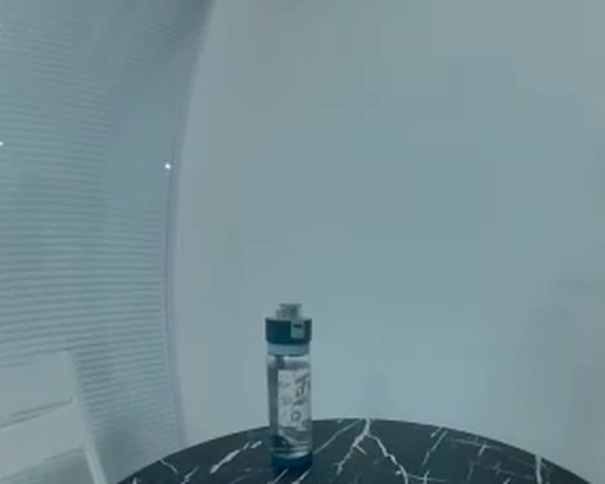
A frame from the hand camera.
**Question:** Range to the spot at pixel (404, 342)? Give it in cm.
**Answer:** 73.6cm

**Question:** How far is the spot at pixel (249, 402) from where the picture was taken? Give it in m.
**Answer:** 1.055m

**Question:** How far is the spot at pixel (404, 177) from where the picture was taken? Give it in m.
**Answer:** 0.820m

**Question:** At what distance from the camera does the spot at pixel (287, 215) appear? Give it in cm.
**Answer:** 105.5cm

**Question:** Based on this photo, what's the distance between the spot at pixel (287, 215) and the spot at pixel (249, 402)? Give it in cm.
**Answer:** 63.6cm

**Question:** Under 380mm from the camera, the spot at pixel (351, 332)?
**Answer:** no

